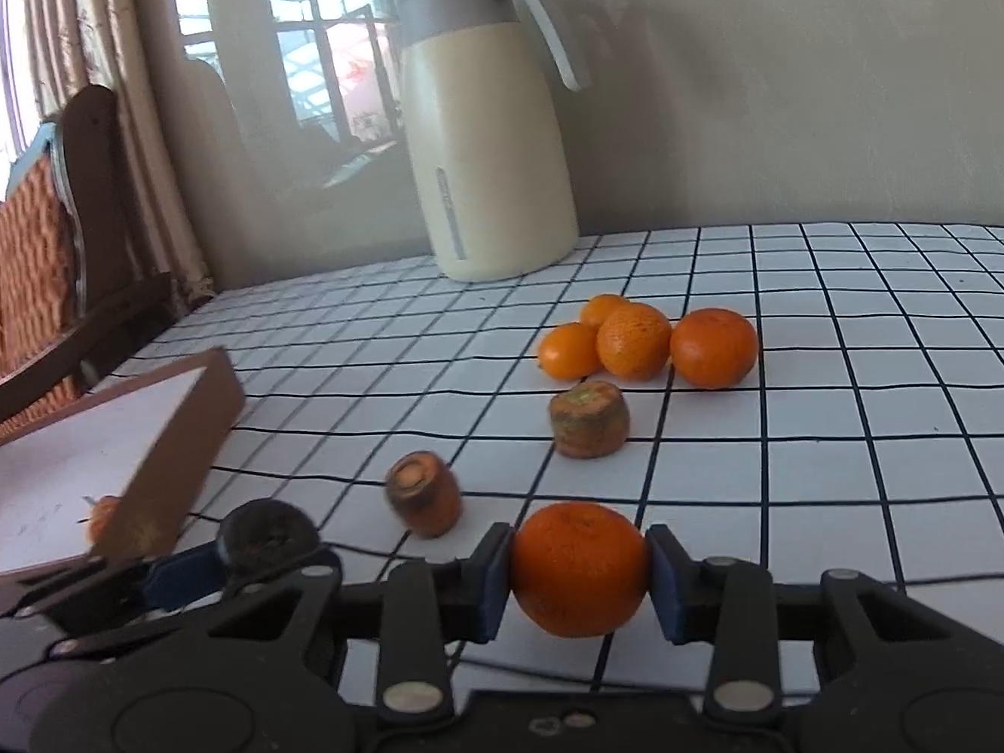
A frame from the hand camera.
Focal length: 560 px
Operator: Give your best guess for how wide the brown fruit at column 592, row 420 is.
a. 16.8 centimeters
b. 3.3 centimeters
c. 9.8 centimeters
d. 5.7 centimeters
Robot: b
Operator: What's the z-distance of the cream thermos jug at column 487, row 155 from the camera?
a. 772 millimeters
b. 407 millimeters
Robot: b
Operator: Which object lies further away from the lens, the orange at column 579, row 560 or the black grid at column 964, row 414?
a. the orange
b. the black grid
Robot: b
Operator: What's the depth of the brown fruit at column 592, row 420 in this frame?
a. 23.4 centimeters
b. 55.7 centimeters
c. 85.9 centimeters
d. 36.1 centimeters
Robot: a
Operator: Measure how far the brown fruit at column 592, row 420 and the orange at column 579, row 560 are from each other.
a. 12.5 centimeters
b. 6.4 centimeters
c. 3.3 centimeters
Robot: a
